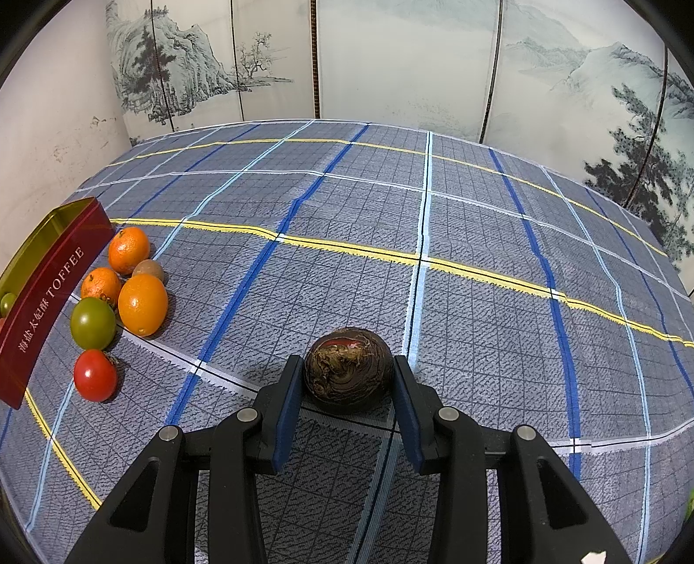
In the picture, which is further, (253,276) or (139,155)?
(139,155)

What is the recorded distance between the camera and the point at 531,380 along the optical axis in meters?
0.116

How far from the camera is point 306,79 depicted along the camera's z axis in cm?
66.0

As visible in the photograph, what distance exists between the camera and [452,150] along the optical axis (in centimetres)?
33.4

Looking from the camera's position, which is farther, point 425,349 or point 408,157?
point 408,157

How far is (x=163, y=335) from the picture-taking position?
135 millimetres

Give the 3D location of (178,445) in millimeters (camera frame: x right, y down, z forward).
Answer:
(-48, 46, 55)

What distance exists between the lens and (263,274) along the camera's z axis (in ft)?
0.551

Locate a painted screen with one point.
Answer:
[392, 63]

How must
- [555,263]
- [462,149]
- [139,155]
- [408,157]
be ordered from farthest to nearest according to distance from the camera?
1. [139,155]
2. [462,149]
3. [408,157]
4. [555,263]

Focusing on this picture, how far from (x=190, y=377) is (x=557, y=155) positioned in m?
0.873

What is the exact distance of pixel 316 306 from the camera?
15.1cm

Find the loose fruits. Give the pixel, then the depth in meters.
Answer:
[142,304], 0.120 meters

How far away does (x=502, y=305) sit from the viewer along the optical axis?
5.93 inches

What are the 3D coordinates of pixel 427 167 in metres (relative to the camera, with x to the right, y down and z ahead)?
(0.093, -0.133, 0.282)

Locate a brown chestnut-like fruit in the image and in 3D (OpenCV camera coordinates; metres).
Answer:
(348, 368), at (0.001, 0.033, 0.100)

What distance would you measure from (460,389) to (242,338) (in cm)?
11.7

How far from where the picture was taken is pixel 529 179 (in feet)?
0.966

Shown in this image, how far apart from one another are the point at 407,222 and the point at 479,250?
60 mm
